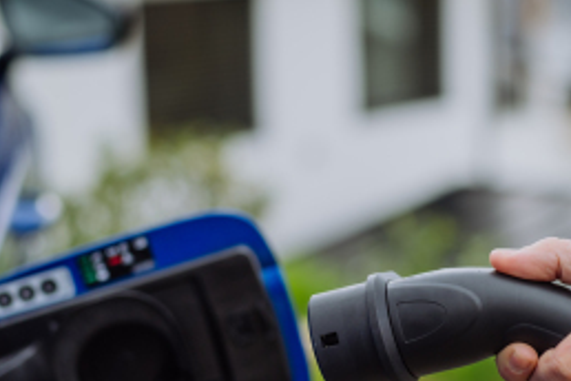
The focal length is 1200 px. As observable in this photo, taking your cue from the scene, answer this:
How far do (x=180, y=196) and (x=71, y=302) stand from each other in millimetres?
4564

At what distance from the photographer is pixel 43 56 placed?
2.85 m

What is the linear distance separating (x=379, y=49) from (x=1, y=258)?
33.1 feet

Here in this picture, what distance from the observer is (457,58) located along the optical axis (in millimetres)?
12595

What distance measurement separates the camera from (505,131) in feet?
46.4

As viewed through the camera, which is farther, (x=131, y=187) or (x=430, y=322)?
(x=131, y=187)

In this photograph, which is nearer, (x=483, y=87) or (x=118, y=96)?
(x=118, y=96)

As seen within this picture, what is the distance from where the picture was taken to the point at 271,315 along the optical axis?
4.26ft

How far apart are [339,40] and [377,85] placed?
39.1 inches

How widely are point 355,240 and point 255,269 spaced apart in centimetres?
990

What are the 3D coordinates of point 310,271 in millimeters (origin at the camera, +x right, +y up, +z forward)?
(148, -464, 6922)

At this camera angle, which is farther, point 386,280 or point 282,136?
point 282,136

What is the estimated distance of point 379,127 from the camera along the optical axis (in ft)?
38.5

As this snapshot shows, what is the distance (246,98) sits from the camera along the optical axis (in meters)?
10.5

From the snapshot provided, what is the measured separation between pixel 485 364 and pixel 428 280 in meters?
3.87

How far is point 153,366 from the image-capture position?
132 cm

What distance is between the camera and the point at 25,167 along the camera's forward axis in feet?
8.46

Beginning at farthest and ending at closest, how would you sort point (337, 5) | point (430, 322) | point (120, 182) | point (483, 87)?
point (483, 87) → point (337, 5) → point (120, 182) → point (430, 322)

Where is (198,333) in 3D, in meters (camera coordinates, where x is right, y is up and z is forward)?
(-0.09, -0.15, 1.30)

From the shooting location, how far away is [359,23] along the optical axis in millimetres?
11477

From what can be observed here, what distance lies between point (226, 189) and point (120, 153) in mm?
1037

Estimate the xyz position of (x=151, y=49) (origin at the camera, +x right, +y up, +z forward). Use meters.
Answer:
(-1.05, 1.11, 9.75)

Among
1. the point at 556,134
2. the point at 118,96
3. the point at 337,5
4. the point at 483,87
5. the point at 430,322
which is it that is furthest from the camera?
the point at 556,134
